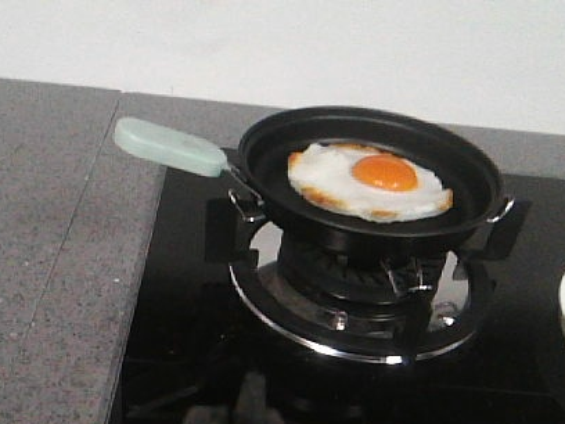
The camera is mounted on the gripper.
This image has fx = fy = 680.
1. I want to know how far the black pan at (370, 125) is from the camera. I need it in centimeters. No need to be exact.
48 centimeters
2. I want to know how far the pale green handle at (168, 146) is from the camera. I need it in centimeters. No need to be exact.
37 centimeters
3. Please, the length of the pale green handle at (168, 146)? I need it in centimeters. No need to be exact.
7 centimeters
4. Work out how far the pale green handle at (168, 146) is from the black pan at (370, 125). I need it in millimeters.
178 millimeters
